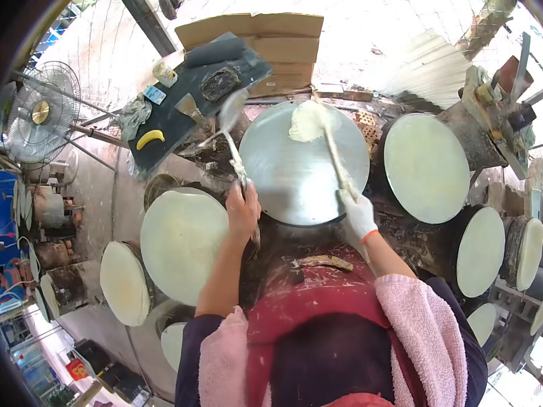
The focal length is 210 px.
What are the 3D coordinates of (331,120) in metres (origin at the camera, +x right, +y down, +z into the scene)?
(0.175, -0.254, 0.581)

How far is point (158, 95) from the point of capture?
2.009 feet

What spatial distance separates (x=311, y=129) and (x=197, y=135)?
1.251 ft

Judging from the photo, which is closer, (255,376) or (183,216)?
(255,376)

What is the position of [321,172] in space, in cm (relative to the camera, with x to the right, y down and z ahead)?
(14.7, -9.1, 59.9)

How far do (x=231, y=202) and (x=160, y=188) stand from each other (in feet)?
3.149

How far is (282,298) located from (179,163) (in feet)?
4.711

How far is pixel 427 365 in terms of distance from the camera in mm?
108

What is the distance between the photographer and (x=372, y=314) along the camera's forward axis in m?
0.205

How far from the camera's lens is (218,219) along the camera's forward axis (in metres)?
0.575

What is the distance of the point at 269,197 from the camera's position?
610 mm

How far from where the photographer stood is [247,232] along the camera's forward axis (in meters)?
0.396

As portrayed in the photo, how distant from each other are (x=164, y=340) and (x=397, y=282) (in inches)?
32.96

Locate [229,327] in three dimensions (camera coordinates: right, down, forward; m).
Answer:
(-0.051, 0.138, 0.203)

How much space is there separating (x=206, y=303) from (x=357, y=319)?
0.298 metres

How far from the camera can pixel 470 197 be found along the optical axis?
4.066ft

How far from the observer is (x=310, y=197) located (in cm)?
60.0

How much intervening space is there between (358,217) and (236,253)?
0.302 meters

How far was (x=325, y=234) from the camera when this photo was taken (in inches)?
51.31
